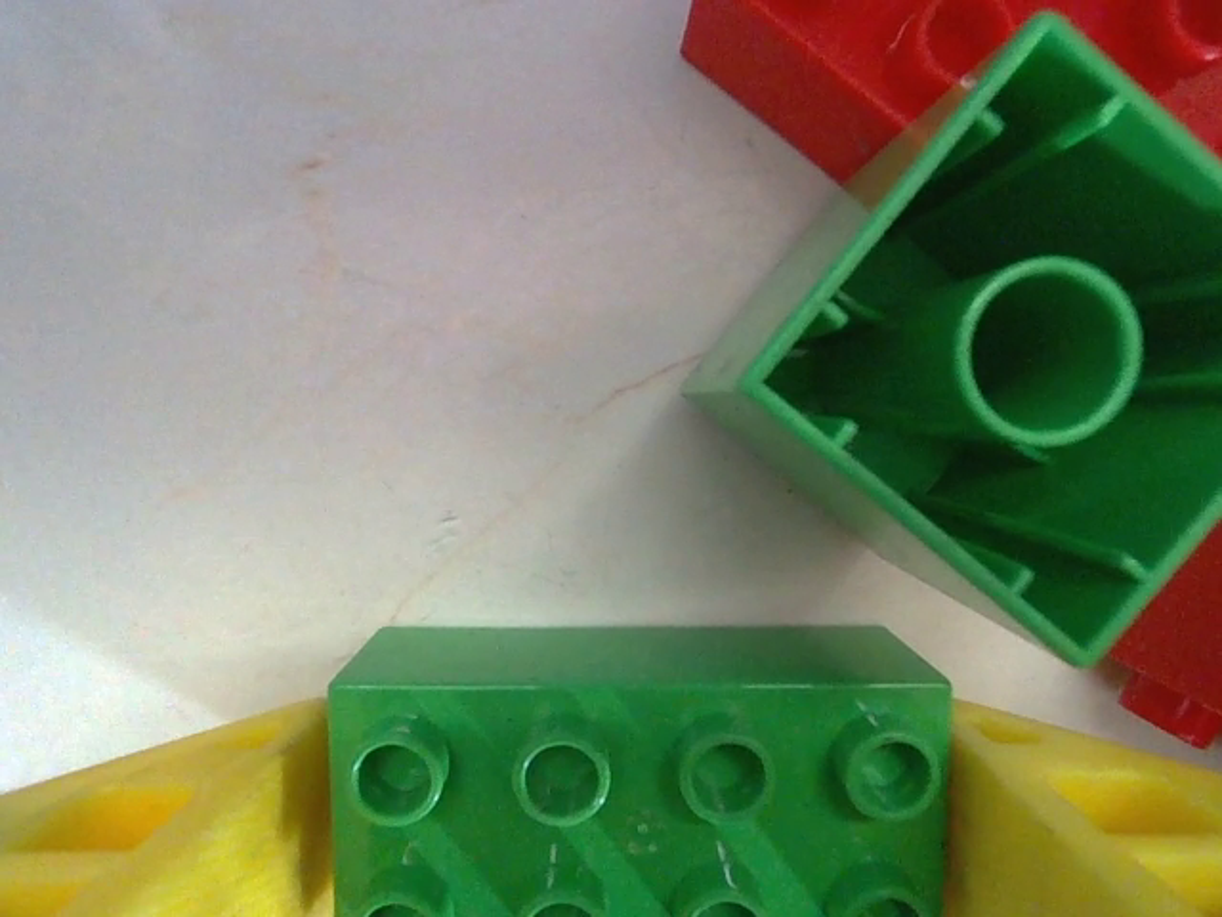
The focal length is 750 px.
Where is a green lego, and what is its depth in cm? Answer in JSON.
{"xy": [600, 772], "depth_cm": 7.2}
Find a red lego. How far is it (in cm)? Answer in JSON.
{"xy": [837, 71], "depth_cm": 7.2}
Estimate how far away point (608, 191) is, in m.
0.089
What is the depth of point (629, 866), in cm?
7.6
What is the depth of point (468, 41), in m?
0.088
